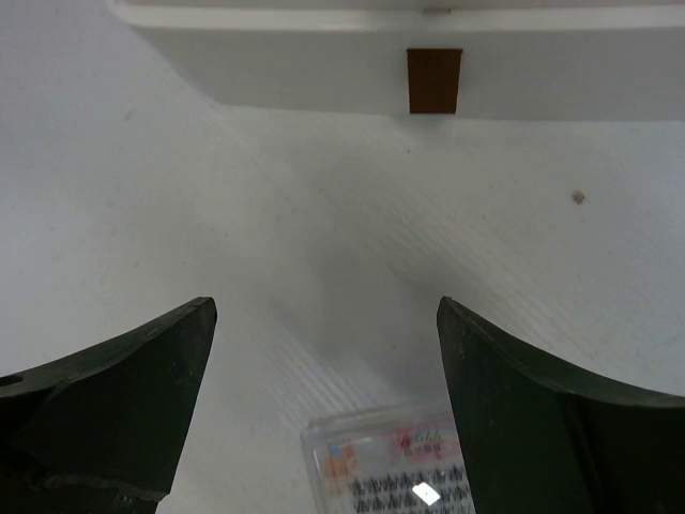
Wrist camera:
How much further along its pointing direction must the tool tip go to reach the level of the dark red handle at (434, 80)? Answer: Roughly 3.1 inches.
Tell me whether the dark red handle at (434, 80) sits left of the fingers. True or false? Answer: false
